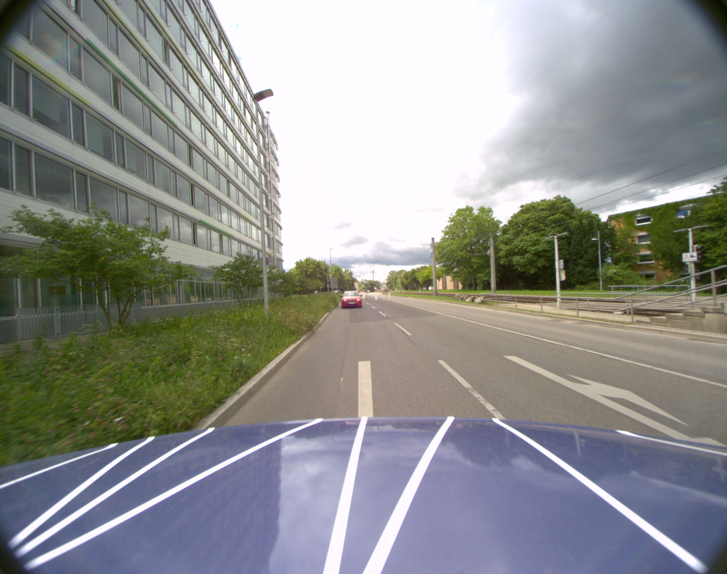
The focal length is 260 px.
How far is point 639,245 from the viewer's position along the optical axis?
3256 cm

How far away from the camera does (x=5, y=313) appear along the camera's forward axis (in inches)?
375

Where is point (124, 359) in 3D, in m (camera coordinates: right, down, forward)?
(-4.39, 1.27, 4.66)

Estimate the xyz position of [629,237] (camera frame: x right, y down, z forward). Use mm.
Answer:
(34269, -6791, 33107)

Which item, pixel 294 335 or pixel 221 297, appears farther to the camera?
pixel 221 297

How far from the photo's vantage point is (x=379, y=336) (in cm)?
931

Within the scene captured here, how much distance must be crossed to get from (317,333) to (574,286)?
4439 centimetres

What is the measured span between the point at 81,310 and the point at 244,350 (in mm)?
12649

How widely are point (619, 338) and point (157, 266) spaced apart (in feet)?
47.5

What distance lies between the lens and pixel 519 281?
56690 mm

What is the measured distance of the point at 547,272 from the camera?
41.6 metres

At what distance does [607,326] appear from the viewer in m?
8.87

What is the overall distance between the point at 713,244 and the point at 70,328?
4416cm

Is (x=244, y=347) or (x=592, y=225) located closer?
(x=244, y=347)

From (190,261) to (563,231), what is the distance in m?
46.3

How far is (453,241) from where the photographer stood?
52.9 m

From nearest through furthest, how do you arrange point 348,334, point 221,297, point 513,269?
point 348,334 → point 221,297 → point 513,269

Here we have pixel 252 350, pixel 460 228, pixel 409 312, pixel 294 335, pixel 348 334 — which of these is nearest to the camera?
pixel 252 350

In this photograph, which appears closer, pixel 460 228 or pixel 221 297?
pixel 221 297

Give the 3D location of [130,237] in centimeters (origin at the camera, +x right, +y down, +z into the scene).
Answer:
(-631, -140, 687)

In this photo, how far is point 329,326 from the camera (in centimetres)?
1194

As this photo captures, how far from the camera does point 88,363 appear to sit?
4.38 m

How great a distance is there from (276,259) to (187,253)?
23040mm
